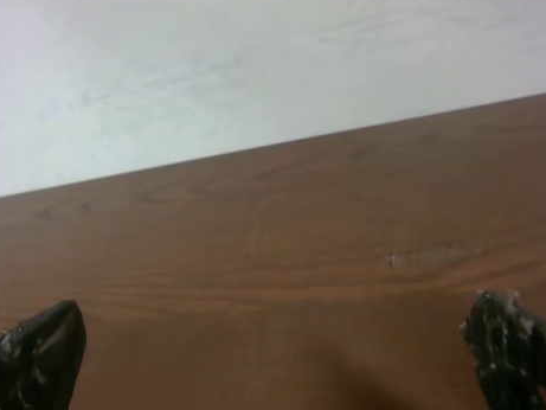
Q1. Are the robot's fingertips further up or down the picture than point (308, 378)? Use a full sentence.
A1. The robot's fingertips are further up in the picture.

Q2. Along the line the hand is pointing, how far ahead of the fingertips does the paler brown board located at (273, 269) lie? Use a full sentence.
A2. The forward distance from the fingertips along the tool axis to the paler brown board located at (273, 269) is 23.8 cm.

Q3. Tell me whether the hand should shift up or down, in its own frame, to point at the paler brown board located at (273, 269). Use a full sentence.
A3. To aim directly at the paler brown board located at (273, 269), the end effector must shift, in its own frame, down.

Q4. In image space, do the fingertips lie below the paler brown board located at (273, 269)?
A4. Yes.

